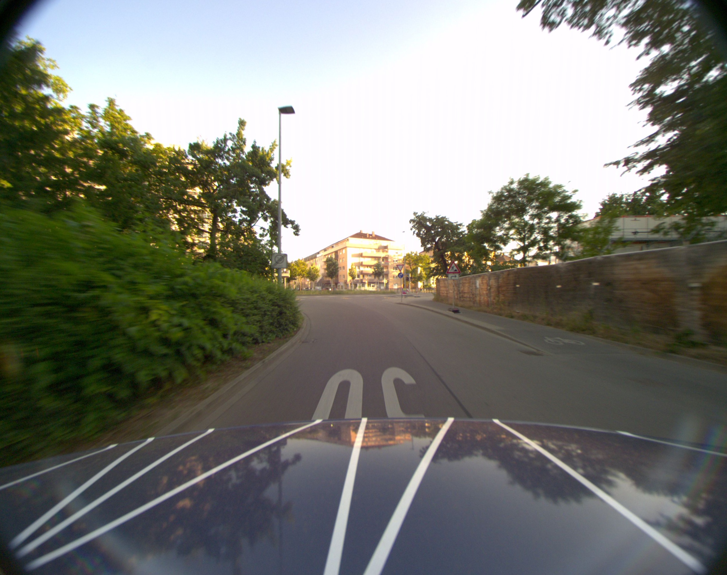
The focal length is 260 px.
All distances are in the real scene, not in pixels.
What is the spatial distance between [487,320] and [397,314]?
5128 mm

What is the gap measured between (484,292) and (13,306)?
642 inches

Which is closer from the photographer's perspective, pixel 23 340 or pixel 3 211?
pixel 23 340

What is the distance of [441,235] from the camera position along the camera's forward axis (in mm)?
21946

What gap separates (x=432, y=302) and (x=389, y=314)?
969cm

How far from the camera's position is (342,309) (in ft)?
59.7

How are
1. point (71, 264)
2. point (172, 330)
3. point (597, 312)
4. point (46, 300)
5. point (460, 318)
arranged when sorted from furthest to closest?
point (460, 318)
point (597, 312)
point (172, 330)
point (71, 264)
point (46, 300)

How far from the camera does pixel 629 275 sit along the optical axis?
6.77 meters

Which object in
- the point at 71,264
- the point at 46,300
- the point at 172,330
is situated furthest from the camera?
the point at 172,330

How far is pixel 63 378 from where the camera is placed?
239 centimetres

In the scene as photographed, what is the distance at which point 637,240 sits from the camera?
86.2 ft

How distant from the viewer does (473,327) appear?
1020 centimetres

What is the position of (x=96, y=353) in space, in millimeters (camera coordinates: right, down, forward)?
(-2665, 622, 2537)

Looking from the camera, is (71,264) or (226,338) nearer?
(71,264)

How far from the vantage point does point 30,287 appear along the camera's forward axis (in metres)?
2.26

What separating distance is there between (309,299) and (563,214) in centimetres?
2479

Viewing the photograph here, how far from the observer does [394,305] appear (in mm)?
22167

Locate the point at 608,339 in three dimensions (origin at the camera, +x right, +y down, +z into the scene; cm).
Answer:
(669, 135, 702)

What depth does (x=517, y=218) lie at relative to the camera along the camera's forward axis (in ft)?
43.6

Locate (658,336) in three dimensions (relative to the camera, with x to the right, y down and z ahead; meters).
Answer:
(7.03, 1.11, 6.12)

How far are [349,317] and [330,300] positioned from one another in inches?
565

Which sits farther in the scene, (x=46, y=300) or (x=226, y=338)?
(x=226, y=338)

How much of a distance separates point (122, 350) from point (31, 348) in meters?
0.80
